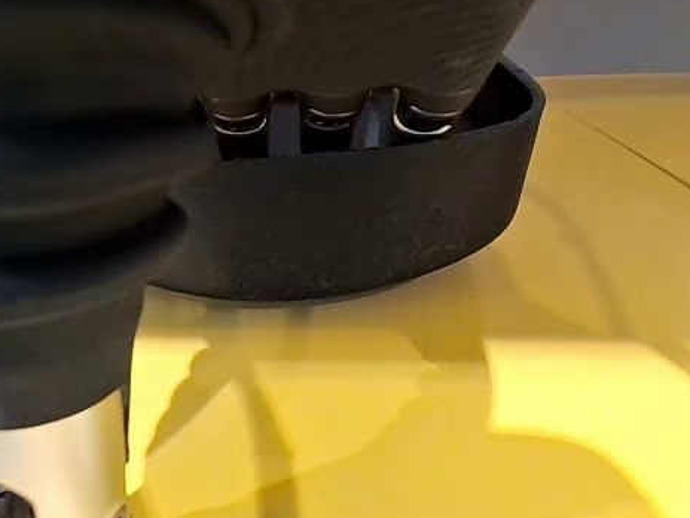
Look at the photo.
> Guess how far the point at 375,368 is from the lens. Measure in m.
0.126 metres
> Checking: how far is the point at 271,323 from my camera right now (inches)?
5.5 inches
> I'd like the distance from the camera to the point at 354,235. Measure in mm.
127 millimetres
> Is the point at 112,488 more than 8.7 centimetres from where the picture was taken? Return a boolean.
false
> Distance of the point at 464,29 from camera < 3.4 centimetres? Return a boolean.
false
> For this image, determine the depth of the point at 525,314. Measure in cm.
14.9 centimetres
